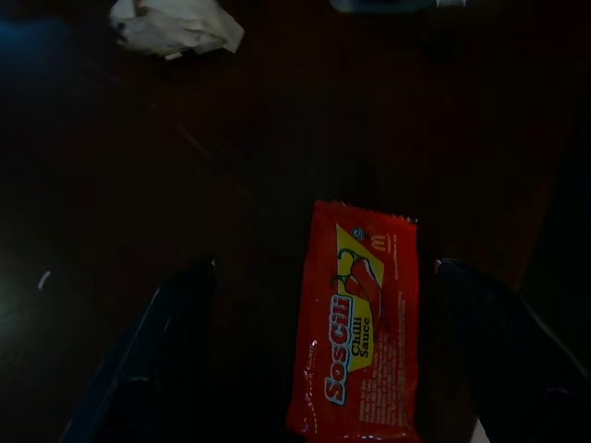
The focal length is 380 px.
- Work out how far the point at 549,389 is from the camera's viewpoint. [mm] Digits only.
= 65
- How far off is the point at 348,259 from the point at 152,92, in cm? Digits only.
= 12.9
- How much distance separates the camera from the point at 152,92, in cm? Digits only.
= 18.5
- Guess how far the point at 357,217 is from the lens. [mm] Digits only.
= 139
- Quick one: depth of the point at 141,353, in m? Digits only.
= 0.069
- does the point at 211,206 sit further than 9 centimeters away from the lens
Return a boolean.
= true
